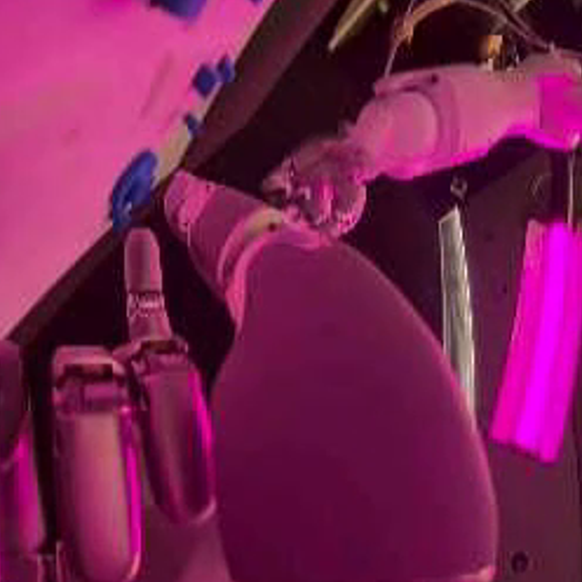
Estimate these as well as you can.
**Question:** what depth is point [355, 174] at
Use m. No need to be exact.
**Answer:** 0.39 m.

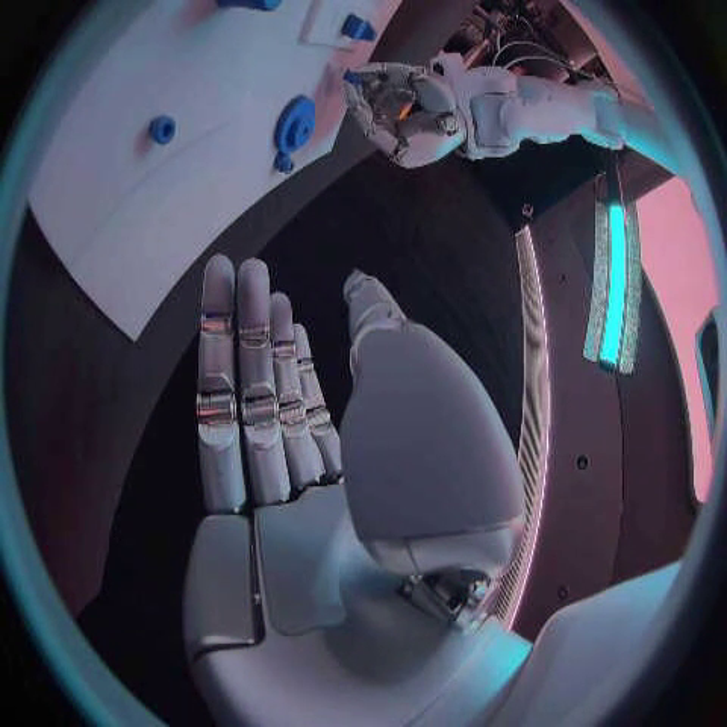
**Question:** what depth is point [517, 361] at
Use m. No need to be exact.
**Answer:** 1.59 m.

